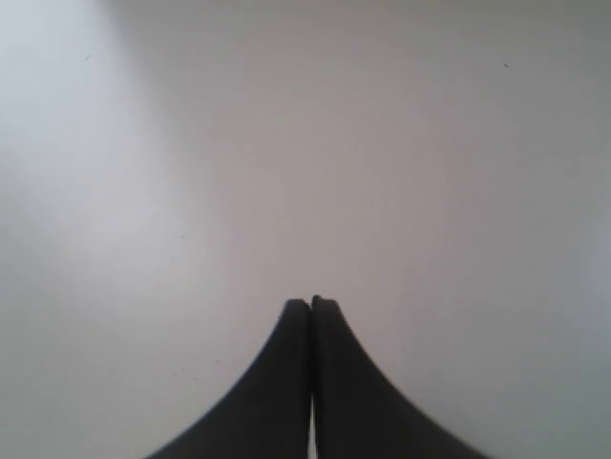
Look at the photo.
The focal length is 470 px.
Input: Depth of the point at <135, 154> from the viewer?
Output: 33.0 cm, roughly.
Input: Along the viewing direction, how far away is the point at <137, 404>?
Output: 21.3 cm from the camera.
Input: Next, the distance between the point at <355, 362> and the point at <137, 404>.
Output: Somewhere around 16.4 cm.
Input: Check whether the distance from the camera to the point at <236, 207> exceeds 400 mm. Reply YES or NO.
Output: NO.
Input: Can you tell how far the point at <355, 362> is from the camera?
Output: 8.6 cm or so.
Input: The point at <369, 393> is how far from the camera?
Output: Looks like 7.6 cm.
